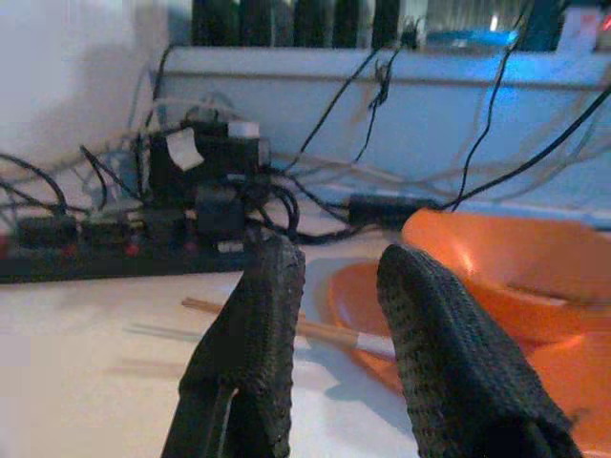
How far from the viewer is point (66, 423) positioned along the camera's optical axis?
0.205m

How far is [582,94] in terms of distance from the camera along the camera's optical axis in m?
0.490

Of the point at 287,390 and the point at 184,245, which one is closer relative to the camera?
the point at 287,390

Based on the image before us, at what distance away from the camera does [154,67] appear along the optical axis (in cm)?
64.0

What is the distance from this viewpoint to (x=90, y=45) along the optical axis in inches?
20.60

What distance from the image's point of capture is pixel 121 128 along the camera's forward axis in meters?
0.596

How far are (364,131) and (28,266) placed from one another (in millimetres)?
449

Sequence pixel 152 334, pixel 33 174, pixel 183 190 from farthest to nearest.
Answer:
pixel 183 190 → pixel 33 174 → pixel 152 334

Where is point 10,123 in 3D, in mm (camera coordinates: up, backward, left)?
(119, -432, 340)

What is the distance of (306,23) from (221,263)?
0.446m

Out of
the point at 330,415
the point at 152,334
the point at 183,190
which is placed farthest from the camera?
the point at 183,190

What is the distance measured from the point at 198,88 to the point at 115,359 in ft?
1.681

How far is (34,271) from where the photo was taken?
0.335 metres

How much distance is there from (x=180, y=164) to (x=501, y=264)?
401mm

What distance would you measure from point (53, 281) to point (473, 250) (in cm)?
38.8

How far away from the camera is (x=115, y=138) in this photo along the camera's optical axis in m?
0.579

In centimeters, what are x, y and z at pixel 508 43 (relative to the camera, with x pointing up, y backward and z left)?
(22.5, -46.6, -24.0)

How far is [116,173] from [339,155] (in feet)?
1.133

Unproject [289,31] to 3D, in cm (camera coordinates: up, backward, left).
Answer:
(33.2, -64.4, 3.6)

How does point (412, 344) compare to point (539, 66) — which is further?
point (539, 66)

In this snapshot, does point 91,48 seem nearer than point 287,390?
No

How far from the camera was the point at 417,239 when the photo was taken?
333 millimetres

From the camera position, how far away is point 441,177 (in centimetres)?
56.5
